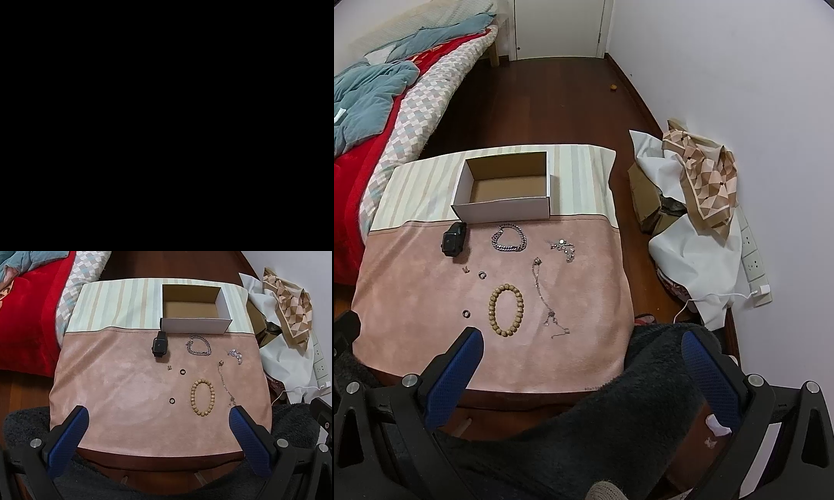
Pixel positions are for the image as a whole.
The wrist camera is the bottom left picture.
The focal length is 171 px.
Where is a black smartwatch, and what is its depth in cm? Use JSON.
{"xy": [160, 345], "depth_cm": 39.1}
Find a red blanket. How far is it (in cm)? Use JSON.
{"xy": [17, 306], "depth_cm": 43.8}
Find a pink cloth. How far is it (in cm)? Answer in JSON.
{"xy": [115, 390], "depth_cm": 39.4}
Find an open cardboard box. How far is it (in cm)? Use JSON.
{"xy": [196, 326], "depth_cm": 41.8}
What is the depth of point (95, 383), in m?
0.40
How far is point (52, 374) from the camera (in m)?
0.62
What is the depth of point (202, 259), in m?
1.28
